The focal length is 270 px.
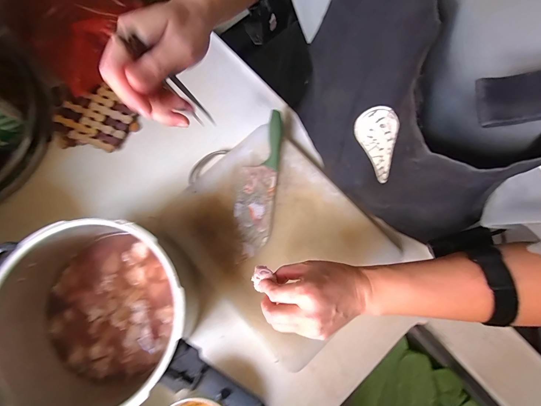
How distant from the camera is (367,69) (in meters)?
0.23

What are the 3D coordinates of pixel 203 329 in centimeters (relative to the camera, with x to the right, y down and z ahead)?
(-11.5, 21.7, 46.9)

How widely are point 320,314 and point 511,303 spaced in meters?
0.18

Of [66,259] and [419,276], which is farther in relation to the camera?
[66,259]

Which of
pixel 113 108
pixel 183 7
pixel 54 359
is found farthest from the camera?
pixel 113 108

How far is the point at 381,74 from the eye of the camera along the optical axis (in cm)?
22.3

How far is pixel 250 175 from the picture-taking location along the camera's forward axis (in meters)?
0.50

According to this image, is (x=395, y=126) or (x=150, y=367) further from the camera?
(x=150, y=367)

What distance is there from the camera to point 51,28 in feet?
1.53

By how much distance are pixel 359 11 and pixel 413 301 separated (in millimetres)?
284

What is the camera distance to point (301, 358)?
44.2 centimetres

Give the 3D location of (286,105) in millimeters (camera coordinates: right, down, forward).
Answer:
(33, -196, 553)

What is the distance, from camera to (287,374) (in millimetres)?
461

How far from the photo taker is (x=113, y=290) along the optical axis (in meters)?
0.42

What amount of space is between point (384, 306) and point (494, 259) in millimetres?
120

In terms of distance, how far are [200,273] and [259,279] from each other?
0.16 m

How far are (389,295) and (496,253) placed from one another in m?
0.12

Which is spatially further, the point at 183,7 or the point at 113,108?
the point at 113,108

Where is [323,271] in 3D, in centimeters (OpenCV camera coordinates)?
(6.3, 8.1, 32.6)

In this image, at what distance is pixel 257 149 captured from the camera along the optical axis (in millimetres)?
511

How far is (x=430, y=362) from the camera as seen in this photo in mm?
549

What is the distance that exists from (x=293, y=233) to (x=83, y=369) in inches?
14.87

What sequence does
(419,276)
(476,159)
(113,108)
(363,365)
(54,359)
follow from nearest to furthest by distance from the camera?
(476,159) → (419,276) → (54,359) → (363,365) → (113,108)
